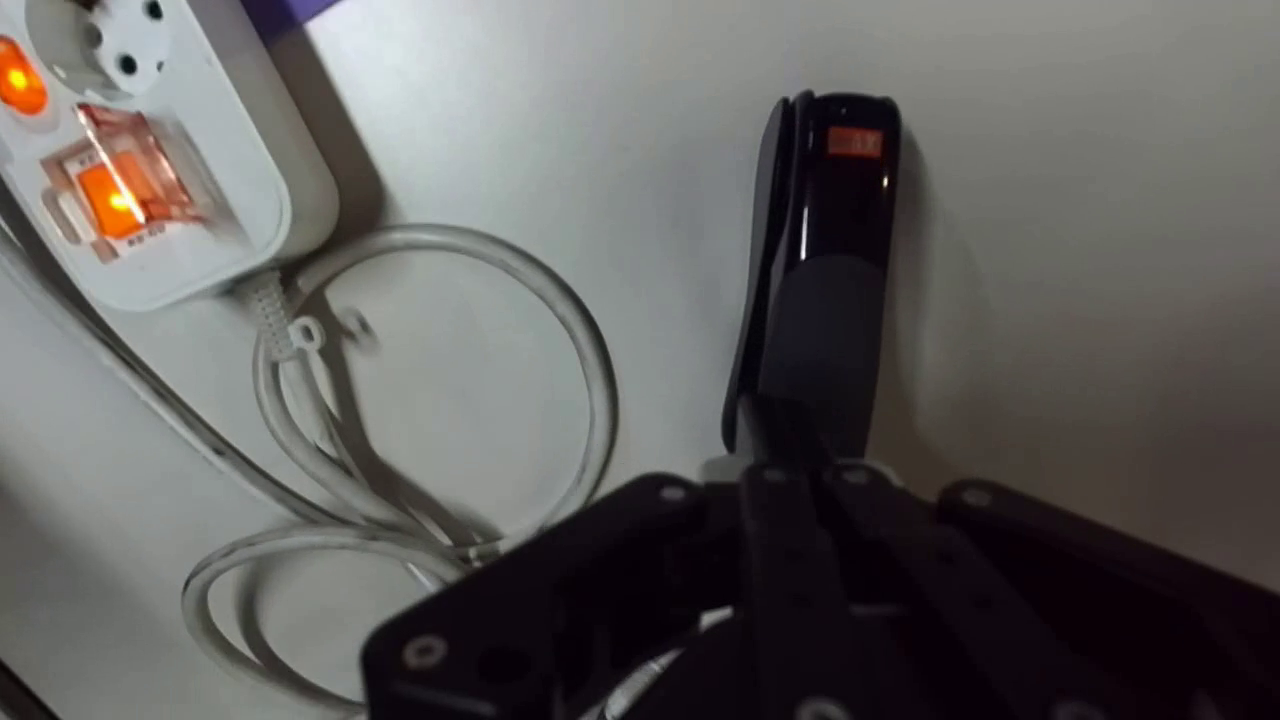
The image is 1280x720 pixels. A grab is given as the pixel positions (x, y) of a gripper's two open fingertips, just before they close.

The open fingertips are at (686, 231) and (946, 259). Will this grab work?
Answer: Yes

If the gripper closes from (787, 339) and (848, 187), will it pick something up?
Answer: No

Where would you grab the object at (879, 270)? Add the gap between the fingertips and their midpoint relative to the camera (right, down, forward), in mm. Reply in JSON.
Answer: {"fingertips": [[726, 259], [903, 278]], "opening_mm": 56, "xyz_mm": [54, -30, 231]}

